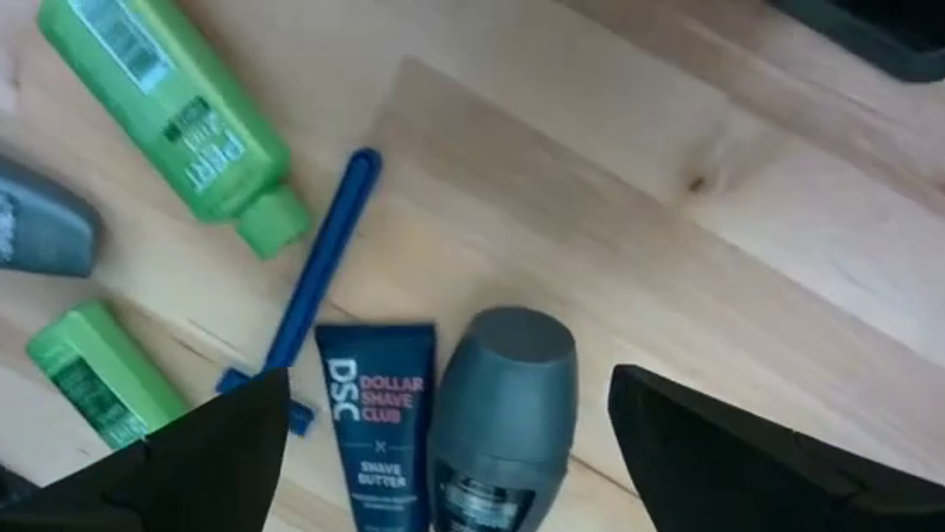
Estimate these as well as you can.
Prompt: Is the grey oval bottle at <502, 424> within 2.1cm of the gripper's line of approach? Yes or no?
Response: No

Prompt: Is the blue stick at <315, 255> within 2cm of the gripper's line of approach? Yes or no?
Response: No

Prompt: Is the dark blue tube at <376, 446> within 4.2cm of the gripper's line of approach? Yes or no?
Response: No

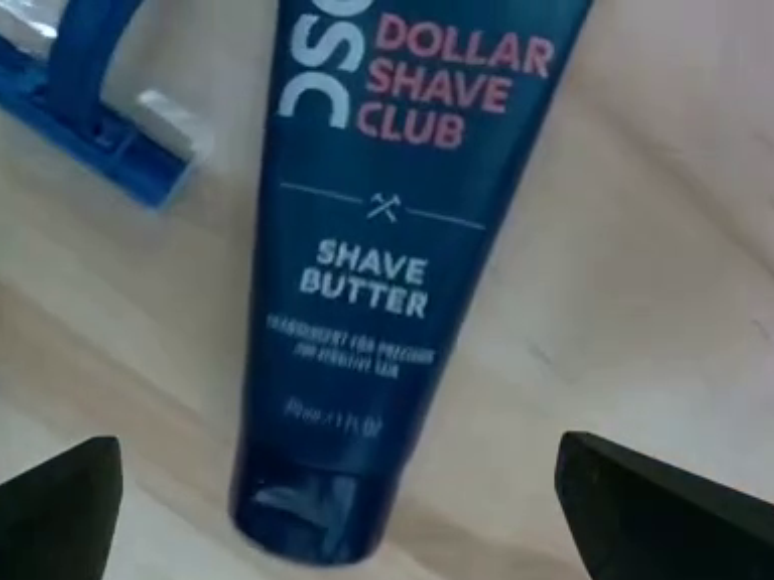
Prompt: Is the blue razor at <87, 81> within 3cm of the gripper's line of approach? Yes or no?
Response: No

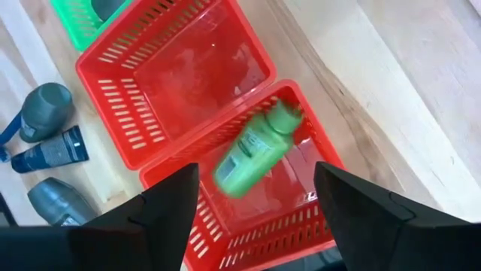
Prompt: Is the bright green bottle within 1cm of the gripper's line of approach? Yes or no?
Response: No

